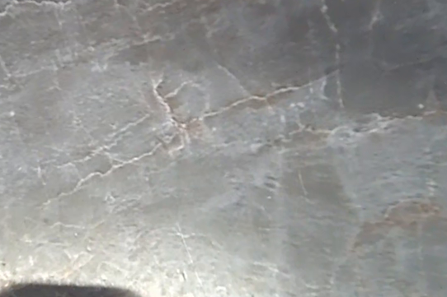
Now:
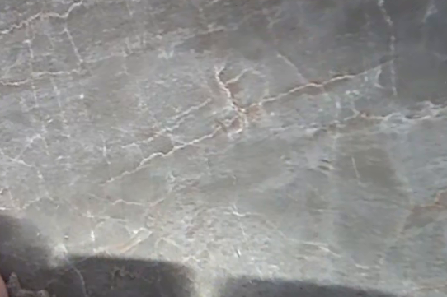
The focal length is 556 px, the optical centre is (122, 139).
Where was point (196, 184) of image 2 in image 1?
[137, 205]
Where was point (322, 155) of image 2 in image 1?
[268, 172]
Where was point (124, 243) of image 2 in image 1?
[64, 269]
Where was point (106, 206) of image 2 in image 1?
[44, 230]
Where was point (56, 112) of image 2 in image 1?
out of view
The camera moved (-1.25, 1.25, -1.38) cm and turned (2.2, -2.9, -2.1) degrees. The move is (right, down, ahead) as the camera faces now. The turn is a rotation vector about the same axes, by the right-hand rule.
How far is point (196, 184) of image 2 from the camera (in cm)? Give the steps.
In image 1: (137, 205)
Lens distortion: small, but non-square pixels can throw off triangulation
Estimated depth ≈ 19.2 cm
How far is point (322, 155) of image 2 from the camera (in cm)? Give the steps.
In image 1: (268, 172)
Lens distortion: small
Corrected for the turn = (268, 172) rotated by (-2.2, 2.9, 2.1) degrees = (297, 200)
Parallax in y = 200 − 155 = 45 px
Pixels from centre = 200 − 139 = 61 px
Depth = (focal length × move down − pixels from centre × move ahead) / parallax = (556 × 1.25 − 61 × (-1.38)) / 45 = (695 − (-84.18)) / 45 = 779.18 / 45 = 17.3 cm
